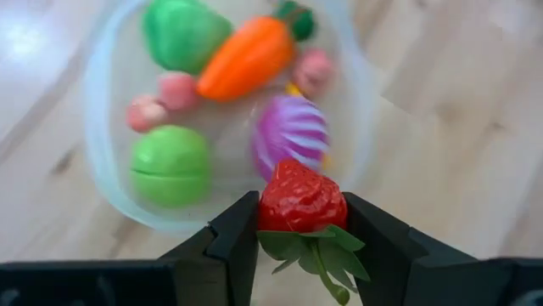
depth from camera for the point at (56,58)
Answer in mm. Return JSON.
=> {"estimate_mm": 208}
I'm wondering how far the tupperware at pixel (94,127) is from the purple ball at pixel (290,131). Answer in mm. Return JSON.
=> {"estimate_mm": 145}
I'm trying to tell which is farther from the camera, the purple ball at pixel (290,131) or the tupperware at pixel (94,127). Return JSON.
=> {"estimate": "tupperware"}
From this vantage point, how far off is the red toy strawberry at pixel (303,197) (mm)? Return JSON.
=> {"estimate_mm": 86}
Can you tell if the point at (232,182) is more than 320 mm away from the camera? Return JSON.
=> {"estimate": false}
Which is closer: the point at (229,137), the orange carrot at pixel (252,58)? Return JSON.
=> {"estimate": "orange carrot at pixel (252,58)"}
What's the depth to the point at (195,162) (mm)? Return JSON.
=> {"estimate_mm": 167}
